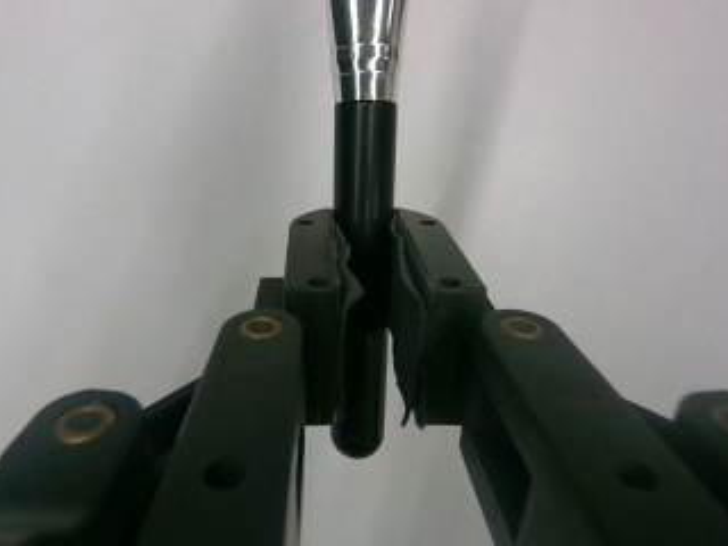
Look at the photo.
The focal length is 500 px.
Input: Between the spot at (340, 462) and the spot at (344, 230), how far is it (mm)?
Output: Roughly 93 mm in a straight line.
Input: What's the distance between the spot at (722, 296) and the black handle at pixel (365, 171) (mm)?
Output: The distance is about 150 mm.
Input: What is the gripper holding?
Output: a brush with a black handle
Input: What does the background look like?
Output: a plain, pale whitish-grey surface
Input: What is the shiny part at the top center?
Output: a silver metal ferrule
